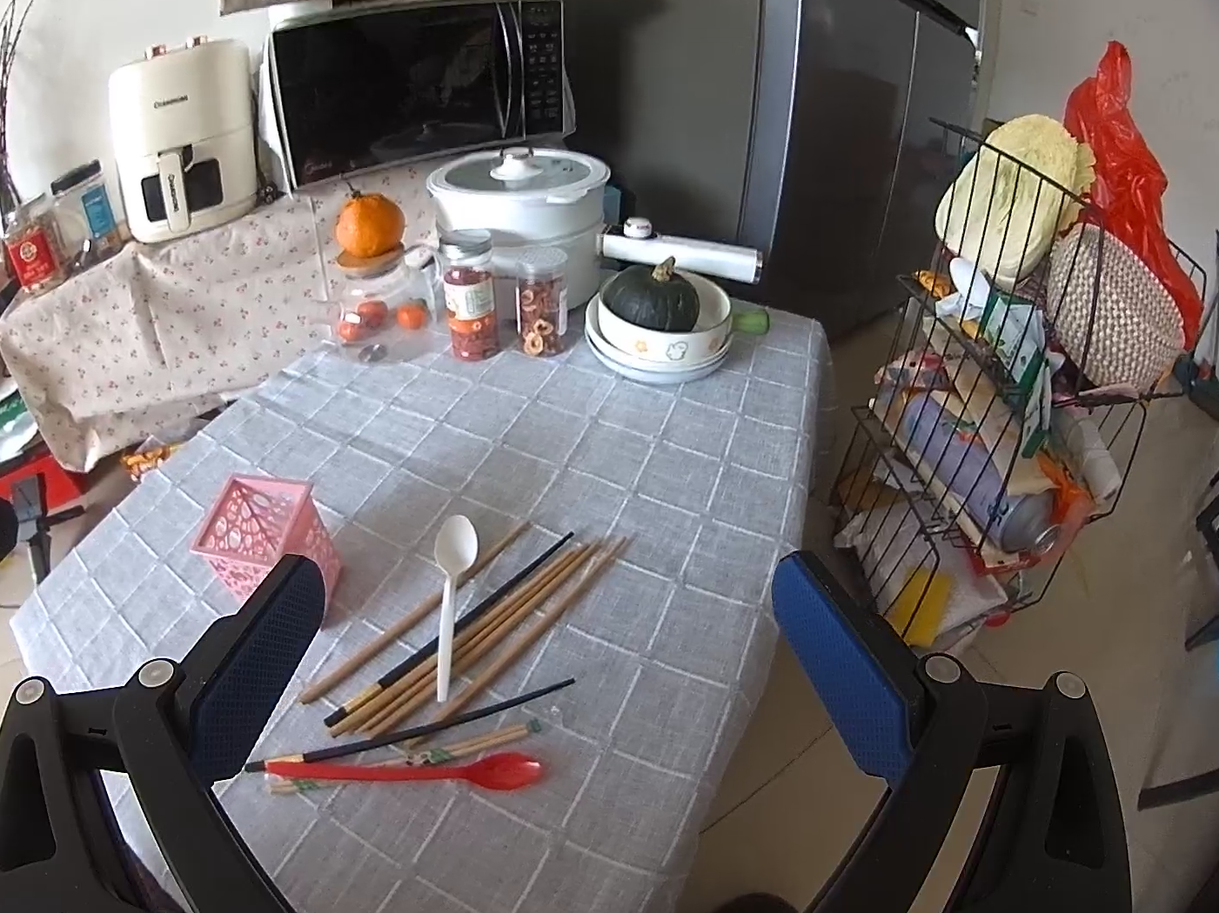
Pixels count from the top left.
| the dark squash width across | 0.096 metres |
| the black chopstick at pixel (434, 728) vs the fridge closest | the black chopstick |
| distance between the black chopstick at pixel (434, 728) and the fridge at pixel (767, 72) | 0.848 metres |
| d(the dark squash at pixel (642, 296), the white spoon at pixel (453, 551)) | 0.314 metres |
